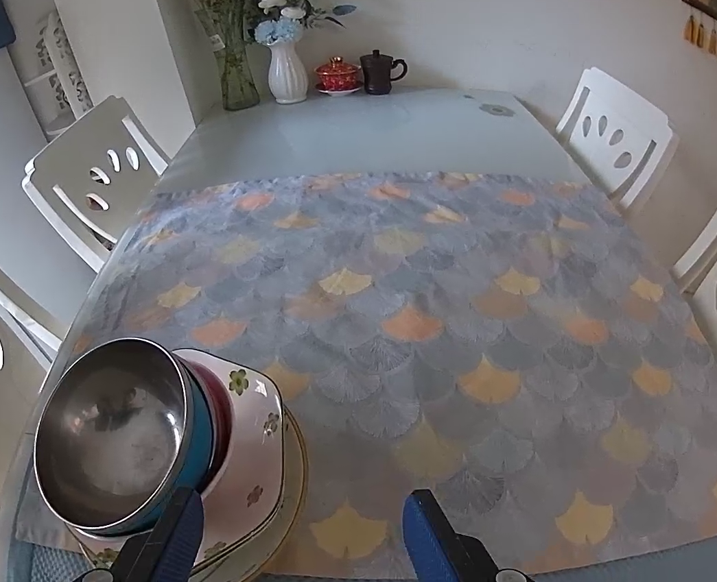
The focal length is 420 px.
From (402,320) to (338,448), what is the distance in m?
0.150

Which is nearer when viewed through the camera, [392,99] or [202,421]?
[202,421]

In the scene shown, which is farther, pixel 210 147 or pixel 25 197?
pixel 25 197

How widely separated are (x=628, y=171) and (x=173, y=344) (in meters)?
0.829

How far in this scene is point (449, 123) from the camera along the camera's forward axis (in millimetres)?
834

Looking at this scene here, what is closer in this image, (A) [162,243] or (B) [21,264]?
(A) [162,243]

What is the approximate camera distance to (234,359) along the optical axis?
38.8cm

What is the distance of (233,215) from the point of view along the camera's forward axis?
58.1cm

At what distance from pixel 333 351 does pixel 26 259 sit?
42.81 inches

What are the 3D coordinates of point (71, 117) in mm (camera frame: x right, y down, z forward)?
(-756, -546, 924)

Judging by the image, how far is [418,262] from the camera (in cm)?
48.4

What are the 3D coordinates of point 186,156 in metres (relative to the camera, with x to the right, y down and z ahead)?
(-0.329, -0.286, 0.776)

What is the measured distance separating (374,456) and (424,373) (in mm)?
93

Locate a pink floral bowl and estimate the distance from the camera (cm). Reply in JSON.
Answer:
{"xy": [252, 444], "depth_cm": 28.2}

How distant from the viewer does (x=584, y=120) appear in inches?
32.96

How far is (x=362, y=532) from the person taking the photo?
0.883 ft

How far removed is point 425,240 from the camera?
0.514 m

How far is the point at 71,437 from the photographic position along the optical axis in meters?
0.210
